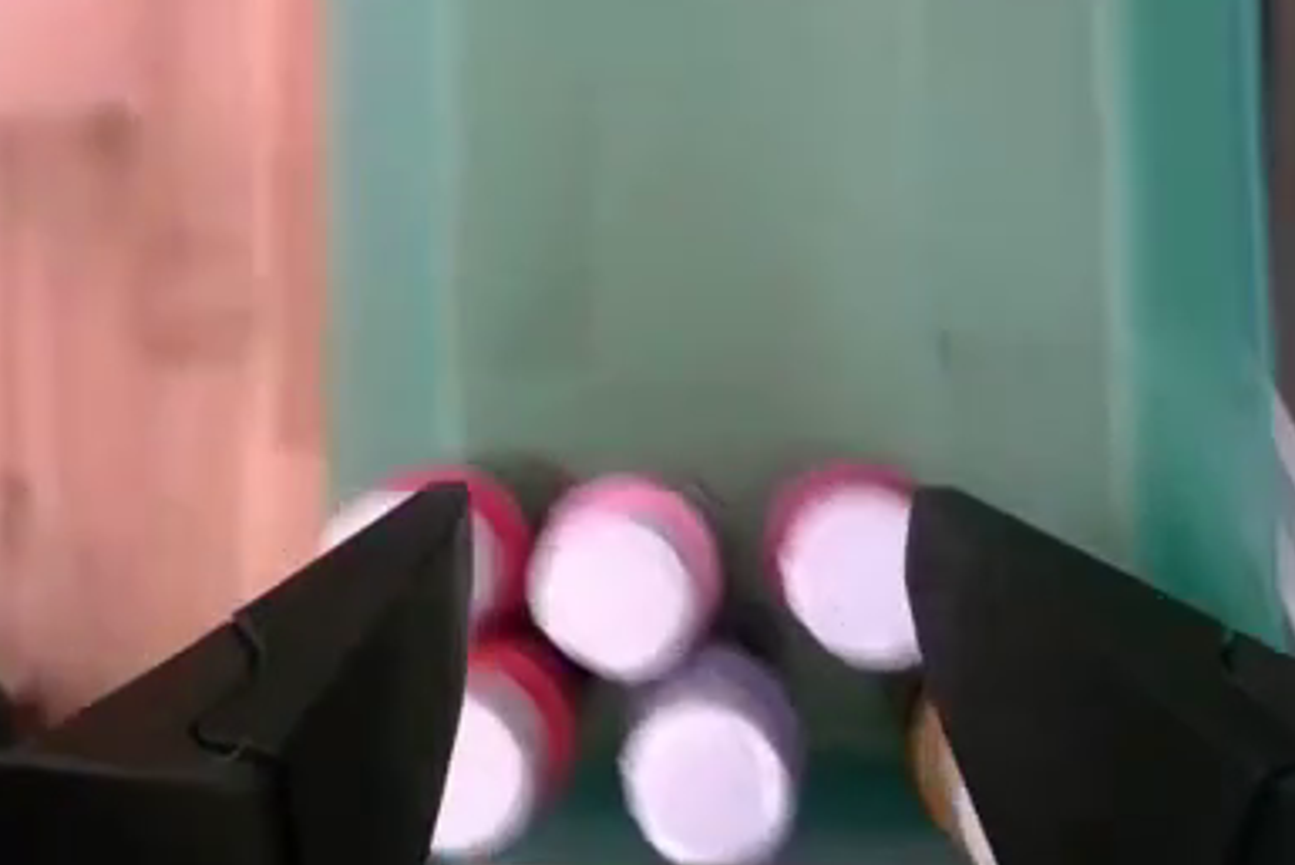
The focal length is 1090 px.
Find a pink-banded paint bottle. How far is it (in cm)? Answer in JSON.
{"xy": [512, 762], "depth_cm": 18.6}
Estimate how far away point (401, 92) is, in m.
0.299
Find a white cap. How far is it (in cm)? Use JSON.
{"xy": [839, 550], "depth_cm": 18.5}
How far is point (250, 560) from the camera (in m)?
0.302
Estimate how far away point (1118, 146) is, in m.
0.270
